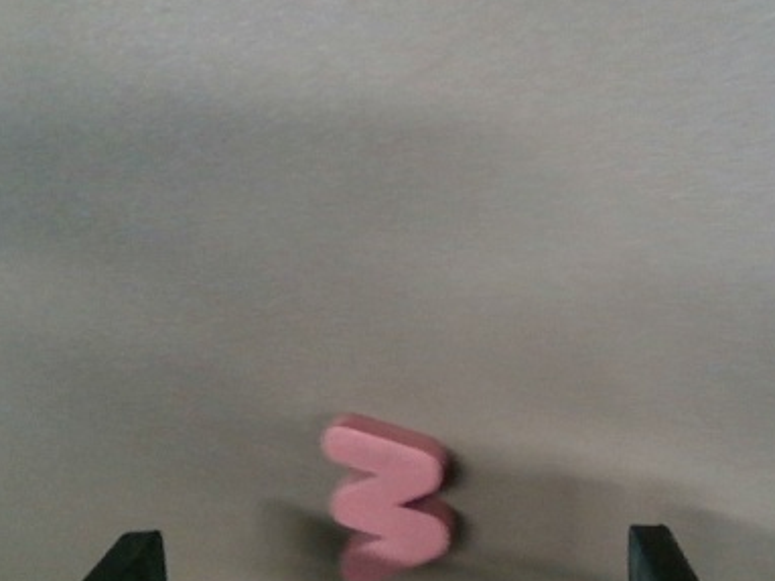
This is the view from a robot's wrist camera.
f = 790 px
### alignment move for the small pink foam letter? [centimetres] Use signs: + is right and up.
[-0.3, 0.8]

